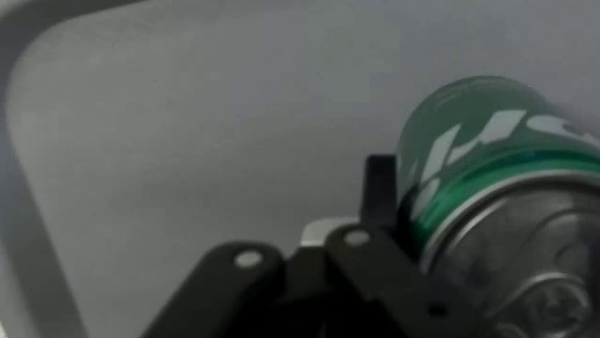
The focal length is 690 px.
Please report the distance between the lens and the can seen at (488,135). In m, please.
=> 0.157 meters
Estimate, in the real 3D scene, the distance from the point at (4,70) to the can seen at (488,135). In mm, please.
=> 180 millimeters
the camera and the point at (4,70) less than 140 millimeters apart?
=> Nope
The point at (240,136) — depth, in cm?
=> 26.2 centimeters
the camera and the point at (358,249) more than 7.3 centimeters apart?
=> Yep
